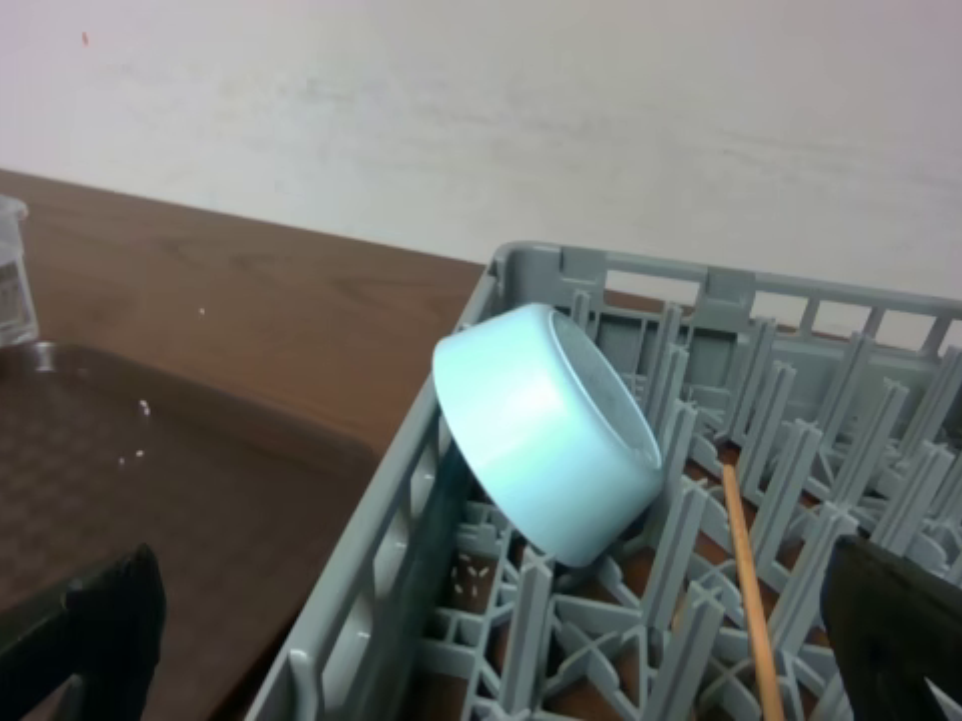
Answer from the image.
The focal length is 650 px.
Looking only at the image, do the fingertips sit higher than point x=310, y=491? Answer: no
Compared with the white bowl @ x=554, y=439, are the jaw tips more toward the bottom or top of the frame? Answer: bottom
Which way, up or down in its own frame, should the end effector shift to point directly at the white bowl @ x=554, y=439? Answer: down
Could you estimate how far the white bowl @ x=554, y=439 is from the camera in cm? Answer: 23.8
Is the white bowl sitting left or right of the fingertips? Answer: right
